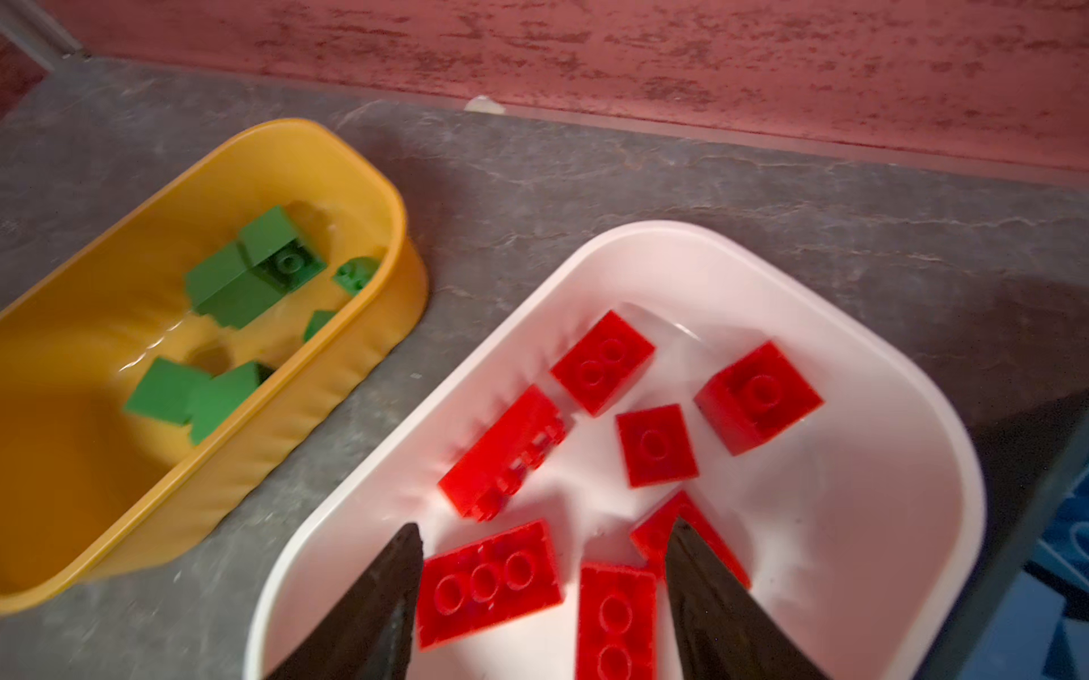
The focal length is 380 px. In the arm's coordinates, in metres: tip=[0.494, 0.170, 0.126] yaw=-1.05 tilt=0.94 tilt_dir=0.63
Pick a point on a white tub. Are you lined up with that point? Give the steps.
White tub: at (848, 508)
Where the gripper would land if it went straight down: (567, 541)
Offset right in the picture ≈ 0.120 m
Offset up in the picture ≈ 0.011 m
Picture right, in the arm's axes = (cos(yaw), sin(yaw)) = (cos(-1.05), sin(-1.05)) = (0.498, -0.867)
Picture up, in the arm's axes = (-sin(yaw), cos(yaw)) = (0.867, 0.498)
Move = offset right * picture right + offset up * picture up = 0.120 * (0.498, -0.867) + 0.011 * (0.867, 0.498) = (0.069, -0.099) m
New position = tip + move = (0.494, 0.170) + (0.069, -0.099) = (0.563, 0.071) m
Distance to move = sqrt(0.069^2 + (-0.099)^2) = 0.121 m
Lined up (within 0.02 m)? 0.121 >= 0.02, so no
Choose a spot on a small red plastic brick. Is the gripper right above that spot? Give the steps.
Small red plastic brick: at (493, 582)
Where the gripper would land if it went straight down: (567, 541)
Offset right in the picture ≈ -0.031 m
Offset up in the picture ≈ -0.014 m
Picture right, in the arm's axes = (cos(yaw), sin(yaw)) = (cos(-1.05), sin(-1.05)) = (0.498, -0.867)
Picture up, in the arm's axes = (-sin(yaw), cos(yaw)) = (0.867, 0.498)
Move = offset right * picture right + offset up * picture up = -0.031 * (0.498, -0.867) + (-0.014) * (0.867, 0.498) = (-0.028, 0.020) m
New position = tip + move = (0.494, 0.170) + (-0.028, 0.020) = (0.466, 0.190) m
Distance to move = sqrt((-0.028)^2 + 0.020^2) = 0.034 m
Lined up (within 0.02 m)? 0.034 >= 0.02, so no
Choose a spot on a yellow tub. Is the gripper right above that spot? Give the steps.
Yellow tub: at (115, 494)
Where the gripper would land if it went straight down: (567, 541)
Offset right in the picture ≈ -0.266 m
Offset up in the picture ≈ 0.025 m
Picture right, in the arm's axes = (cos(yaw), sin(yaw)) = (cos(-1.05), sin(-1.05)) = (0.498, -0.867)
Picture up, in the arm's axes = (-sin(yaw), cos(yaw)) = (0.867, 0.498)
Move = offset right * picture right + offset up * picture up = -0.266 * (0.498, -0.867) + 0.025 * (0.867, 0.498) = (-0.111, 0.243) m
New position = tip + move = (0.494, 0.170) + (-0.111, 0.243) = (0.383, 0.413) m
Distance to move = sqrt((-0.111)^2 + 0.243^2) = 0.267 m
Lined up (within 0.02 m)? 0.267 >= 0.02, so no
